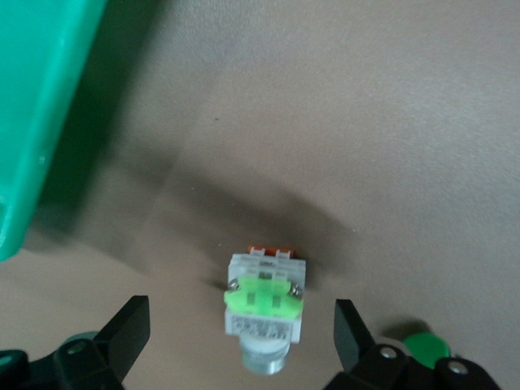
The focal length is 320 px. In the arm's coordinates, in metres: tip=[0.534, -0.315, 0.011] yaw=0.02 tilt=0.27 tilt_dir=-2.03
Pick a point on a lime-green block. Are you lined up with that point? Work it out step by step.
Lime-green block: pixel (263, 311)
Spot straight below the gripper: (242, 317)
Gap right in the picture ≈ 0.013 m
Gap up in the picture ≈ 0.015 m
Picture right, in the arm's axes = (cos(yaw), sin(yaw)) = (cos(0.02), sin(0.02)) = (1.000, 0.020)
Picture up, in the arm's axes = (-sin(yaw), cos(yaw)) = (-0.020, 1.000)
Move = gap right · picture right + gap up · picture up = 0.013 · (1.000, 0.020) + 0.015 · (-0.020, 1.000) = (0.013, 0.015) m
Target = tip + move = (0.534, -0.315) + (0.013, 0.015) = (0.547, -0.300) m
Length of the move = √(0.013² + 0.015²) = 0.01985 m
Lined up (within 0.02 m)? 0.01985 < 0.02, so yes
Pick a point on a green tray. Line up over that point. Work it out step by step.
Green tray: pixel (41, 122)
Spot straight below the gripper: (242, 317)
Gap right in the picture ≈ -0.075 m
Gap up in the picture ≈ 0.103 m
Picture right, in the arm's axes = (cos(yaw), sin(yaw)) = (cos(0.02), sin(0.02)) = (1.000, 0.020)
Picture up, in the arm's axes = (-sin(yaw), cos(yaw)) = (-0.020, 1.000)
Move = gap right · picture right + gap up · picture up = -0.075 · (1.000, 0.020) + 0.103 · (-0.020, 1.000) = (-0.077, 0.101) m
Target = tip + move = (0.534, -0.315) + (-0.077, 0.101) = (0.457, -0.214) m
Length of the move = √((-0.077)² + 0.101²) = 0.127 m
Lined up before the move (within 0.02 m)? 0.127 ≥ 0.02, so no
